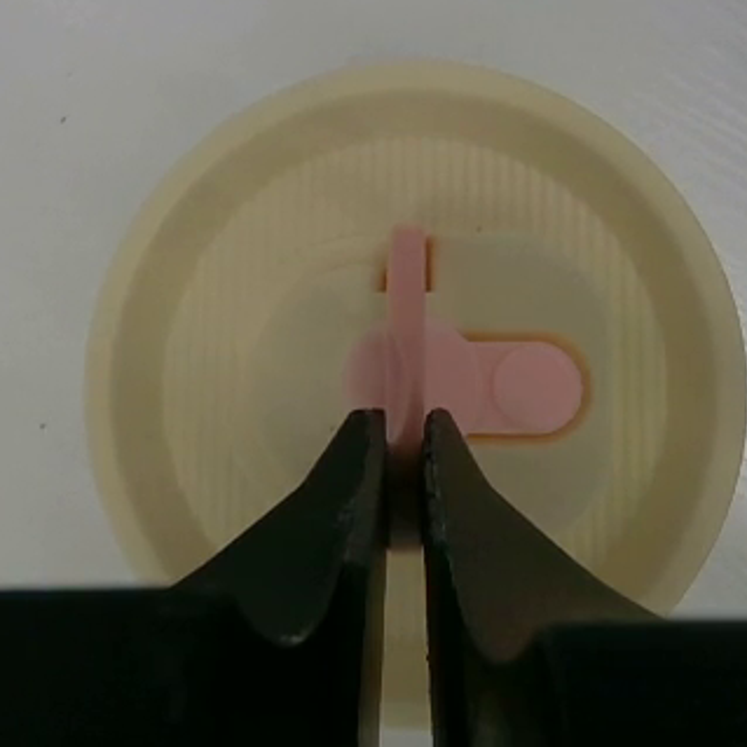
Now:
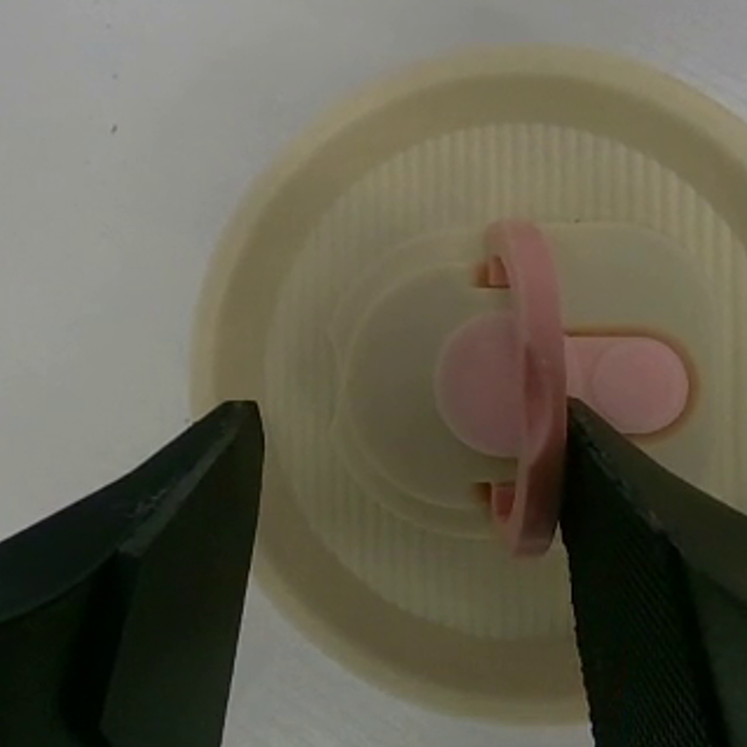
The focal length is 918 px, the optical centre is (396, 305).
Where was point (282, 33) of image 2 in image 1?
[221, 52]
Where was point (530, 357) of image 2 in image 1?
moved
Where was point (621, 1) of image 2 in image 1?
[505, 56]
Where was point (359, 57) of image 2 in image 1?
[285, 78]
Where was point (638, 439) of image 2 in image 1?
moved
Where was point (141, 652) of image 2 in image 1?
on the gripper
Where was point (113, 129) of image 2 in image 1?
[62, 117]
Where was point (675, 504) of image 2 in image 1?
on the gripper
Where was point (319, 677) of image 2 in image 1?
hidden
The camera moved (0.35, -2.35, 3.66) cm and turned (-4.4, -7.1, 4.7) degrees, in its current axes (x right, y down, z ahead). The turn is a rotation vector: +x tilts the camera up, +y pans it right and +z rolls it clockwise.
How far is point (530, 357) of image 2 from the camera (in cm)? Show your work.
In image 1: it moved, so can't triangulate
Depth by eye: about 13.8 cm
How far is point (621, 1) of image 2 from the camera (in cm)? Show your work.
In image 1: (505, 56)
Lens distortion: small
Corrected for the turn = (505, 56) rotated by (4.4, 7.1, -4.7) degrees = (602, -41)
Parallax in y = -41 - 1 = -42 px
Pixels from centre = -41 - 305 = -346 px
Depth = (focal length * move down - pixels from centre * move ahead) / parallax = (918 * (-2.35) - (-346) * 3.66) / (-42) = (-2157.3 - (-1266.36)) / (-42) = -890.94 / (-42) = 21.2 cm
